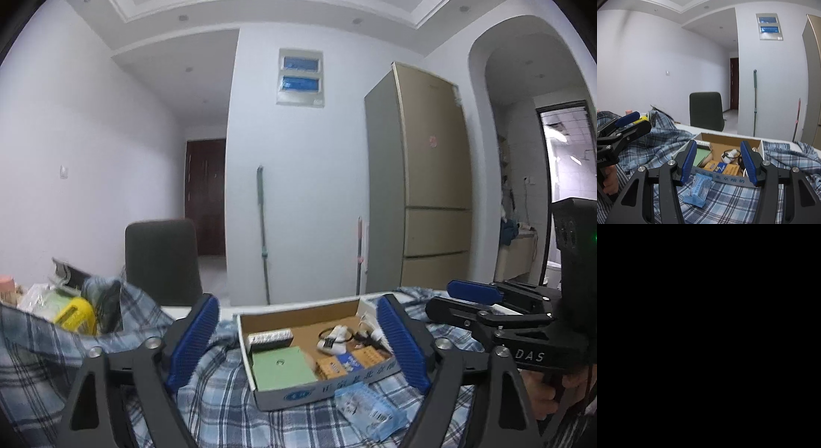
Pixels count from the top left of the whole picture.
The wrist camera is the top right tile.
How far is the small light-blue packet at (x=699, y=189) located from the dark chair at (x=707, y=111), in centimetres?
about 102.4 centimetres
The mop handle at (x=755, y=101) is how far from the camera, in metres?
about 1.283 metres
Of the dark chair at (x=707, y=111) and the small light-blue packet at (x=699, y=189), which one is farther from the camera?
the dark chair
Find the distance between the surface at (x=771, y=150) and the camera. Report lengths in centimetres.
about 32.7 centimetres
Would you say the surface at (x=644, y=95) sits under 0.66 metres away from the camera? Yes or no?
no
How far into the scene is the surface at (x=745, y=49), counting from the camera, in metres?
about 1.211 metres
